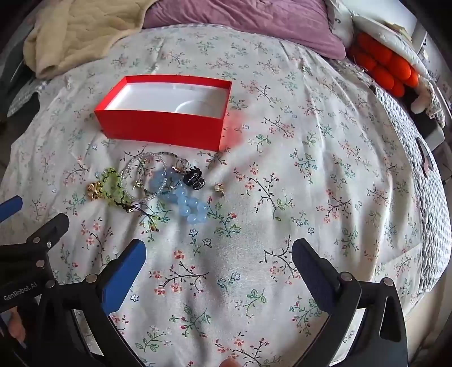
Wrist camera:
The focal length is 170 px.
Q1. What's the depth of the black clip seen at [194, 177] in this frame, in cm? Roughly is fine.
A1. About 20 cm

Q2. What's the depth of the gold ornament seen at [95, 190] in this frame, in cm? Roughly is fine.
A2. About 18 cm

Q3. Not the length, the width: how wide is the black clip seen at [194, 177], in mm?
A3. About 26 mm

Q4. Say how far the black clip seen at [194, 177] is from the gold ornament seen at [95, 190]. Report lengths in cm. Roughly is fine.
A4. About 13 cm

